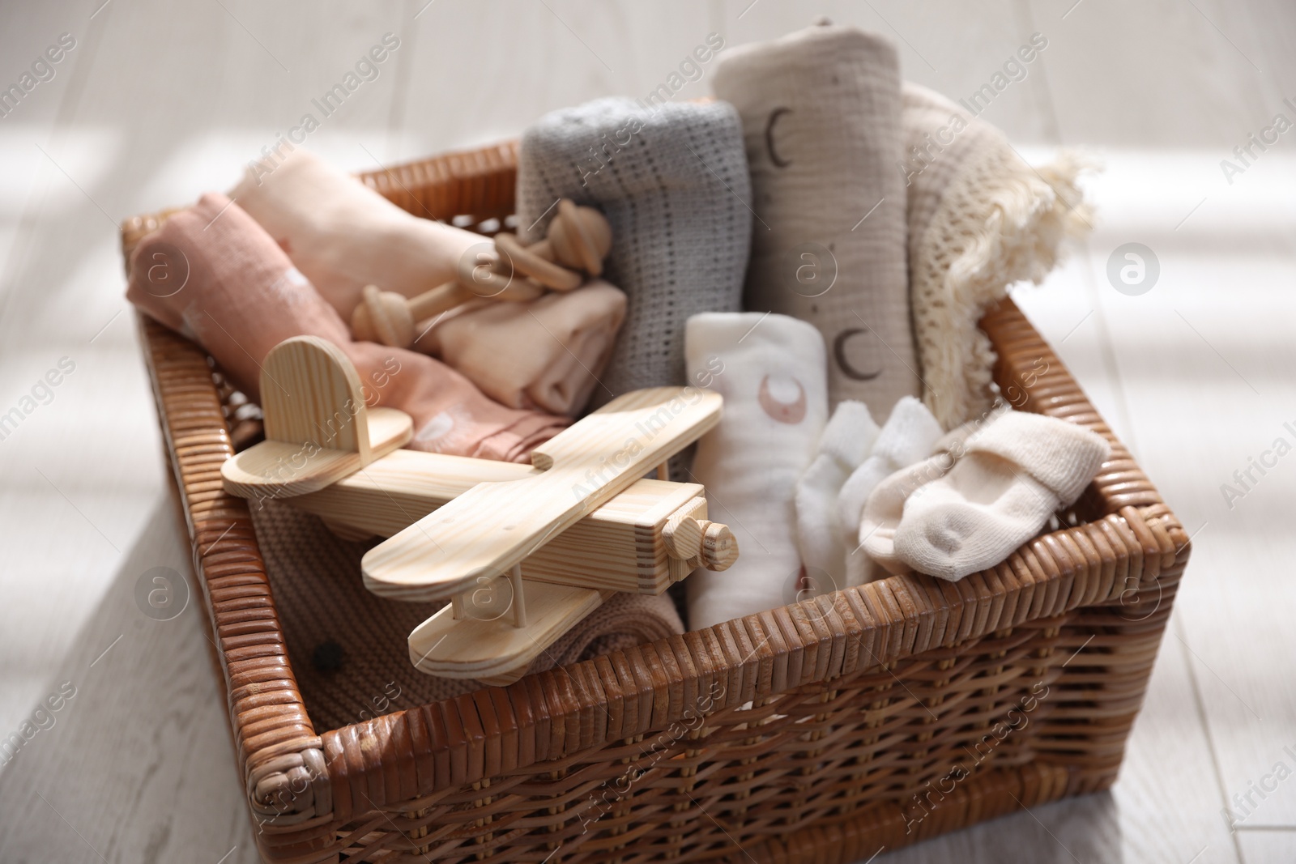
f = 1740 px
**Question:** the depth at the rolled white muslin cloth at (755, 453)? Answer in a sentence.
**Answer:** The distance from the camera to the rolled white muslin cloth at (755, 453) is 0.753 m.

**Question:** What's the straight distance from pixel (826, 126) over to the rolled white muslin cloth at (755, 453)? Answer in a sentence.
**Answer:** From pixel (826, 126) to the rolled white muslin cloth at (755, 453) it is 0.164 m.

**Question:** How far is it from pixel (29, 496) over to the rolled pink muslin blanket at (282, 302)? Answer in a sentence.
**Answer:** The distance of pixel (29, 496) from the rolled pink muslin blanket at (282, 302) is about 0.243 m.

